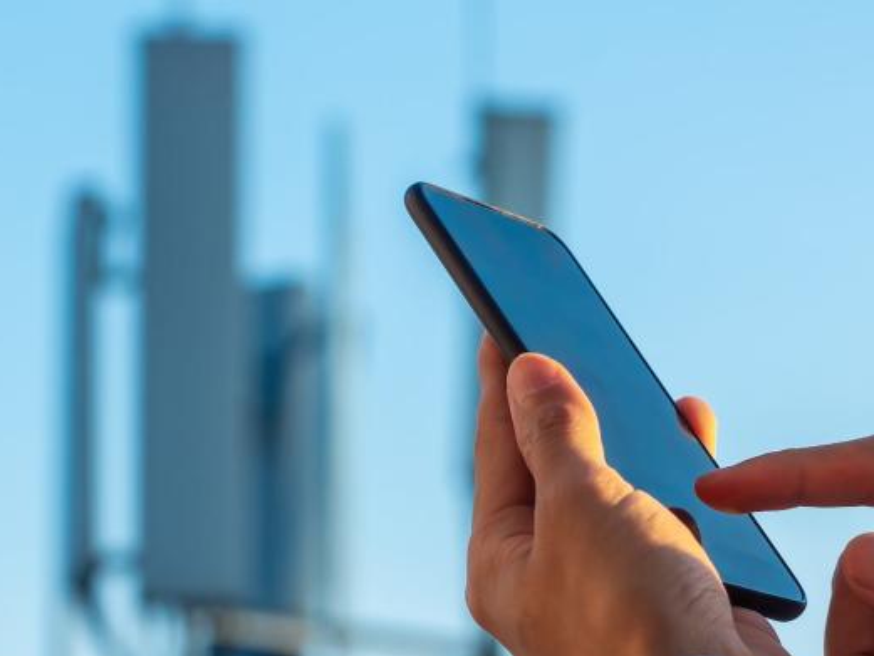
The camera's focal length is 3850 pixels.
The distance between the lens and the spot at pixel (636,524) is 0.848 m.
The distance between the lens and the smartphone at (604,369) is 1.029 m.
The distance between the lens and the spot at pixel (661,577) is 0.825 m.
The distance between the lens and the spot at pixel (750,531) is 1.036 m.
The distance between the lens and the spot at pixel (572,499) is 0.862 m.
